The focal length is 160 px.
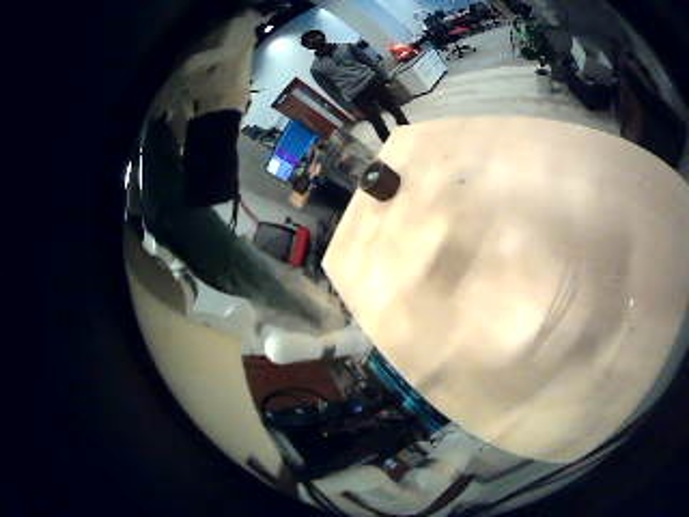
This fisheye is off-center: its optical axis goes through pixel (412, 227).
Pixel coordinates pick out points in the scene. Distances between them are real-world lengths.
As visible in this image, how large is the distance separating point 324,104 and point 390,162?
3851mm

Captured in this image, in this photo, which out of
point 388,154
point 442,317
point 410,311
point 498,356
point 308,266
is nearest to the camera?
point 498,356

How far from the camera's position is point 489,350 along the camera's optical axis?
23.3cm

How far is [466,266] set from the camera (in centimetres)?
32.1

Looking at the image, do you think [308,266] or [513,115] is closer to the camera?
[513,115]

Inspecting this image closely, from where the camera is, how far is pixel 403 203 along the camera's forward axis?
1.615ft

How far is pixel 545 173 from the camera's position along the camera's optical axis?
273 millimetres

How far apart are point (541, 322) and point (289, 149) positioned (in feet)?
7.285

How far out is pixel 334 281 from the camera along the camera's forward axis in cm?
58.3

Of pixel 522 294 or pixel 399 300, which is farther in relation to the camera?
pixel 399 300

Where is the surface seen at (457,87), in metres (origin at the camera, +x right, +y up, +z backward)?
(0.601, 1.921, -1.713)

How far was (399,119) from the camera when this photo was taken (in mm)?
1428

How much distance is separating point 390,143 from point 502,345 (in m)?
0.789

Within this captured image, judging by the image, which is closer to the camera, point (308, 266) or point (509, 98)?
point (509, 98)

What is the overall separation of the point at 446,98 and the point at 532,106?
1.151 m

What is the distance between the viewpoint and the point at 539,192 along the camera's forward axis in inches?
10.74

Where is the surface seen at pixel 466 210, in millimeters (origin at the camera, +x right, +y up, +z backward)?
(122, 41, -363)

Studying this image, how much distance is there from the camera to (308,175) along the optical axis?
1.137 m

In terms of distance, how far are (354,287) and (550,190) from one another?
0.602 meters

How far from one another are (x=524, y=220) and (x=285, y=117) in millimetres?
4282

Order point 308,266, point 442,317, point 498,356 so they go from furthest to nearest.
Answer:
point 308,266
point 442,317
point 498,356

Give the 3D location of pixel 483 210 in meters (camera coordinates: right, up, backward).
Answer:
(0.154, 0.039, -0.337)

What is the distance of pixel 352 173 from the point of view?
420 mm
